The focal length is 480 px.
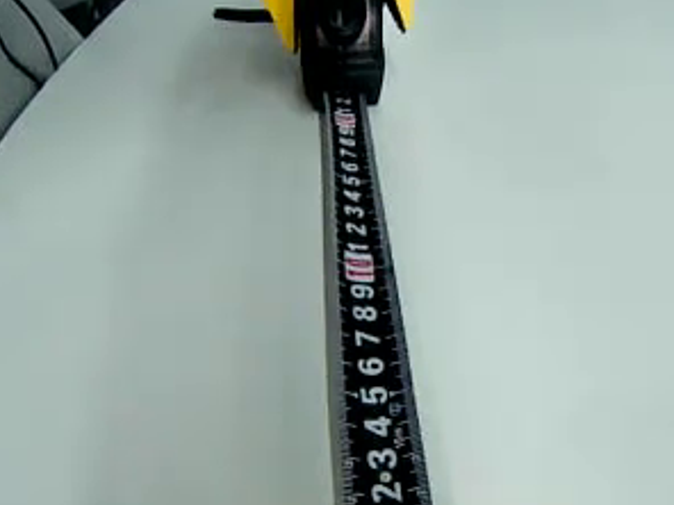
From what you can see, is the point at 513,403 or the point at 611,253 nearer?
the point at 513,403

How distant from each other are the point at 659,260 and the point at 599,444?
0.309ft

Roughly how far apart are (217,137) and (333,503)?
205 millimetres

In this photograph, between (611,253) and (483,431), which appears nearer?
(483,431)

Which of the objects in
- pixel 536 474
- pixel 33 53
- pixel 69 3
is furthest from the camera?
pixel 69 3

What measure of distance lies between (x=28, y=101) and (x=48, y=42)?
0.216ft

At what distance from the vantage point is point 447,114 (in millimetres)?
256

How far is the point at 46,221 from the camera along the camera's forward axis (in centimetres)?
23.9

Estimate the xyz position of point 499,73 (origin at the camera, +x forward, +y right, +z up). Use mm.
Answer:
(286, 101, 119)

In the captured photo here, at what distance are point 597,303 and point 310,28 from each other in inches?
7.65

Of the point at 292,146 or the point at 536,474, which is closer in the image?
the point at 536,474

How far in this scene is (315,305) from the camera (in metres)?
0.179

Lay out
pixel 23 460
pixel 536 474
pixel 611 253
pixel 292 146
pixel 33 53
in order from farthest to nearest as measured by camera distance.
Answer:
pixel 33 53 > pixel 292 146 > pixel 611 253 > pixel 23 460 > pixel 536 474

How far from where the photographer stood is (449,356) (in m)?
0.159

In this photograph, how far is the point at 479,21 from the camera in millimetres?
351

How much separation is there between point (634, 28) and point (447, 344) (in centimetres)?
39.5

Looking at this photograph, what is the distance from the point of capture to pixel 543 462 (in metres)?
0.129

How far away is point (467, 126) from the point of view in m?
0.247

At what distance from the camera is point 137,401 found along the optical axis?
0.160 m

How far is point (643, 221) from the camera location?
0.629 feet

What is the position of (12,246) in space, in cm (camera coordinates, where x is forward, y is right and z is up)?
(23.1, -18.6, 1.0)

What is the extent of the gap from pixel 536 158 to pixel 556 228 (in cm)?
5.0

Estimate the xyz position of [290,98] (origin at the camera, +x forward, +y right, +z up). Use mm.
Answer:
(283, -30, 94)
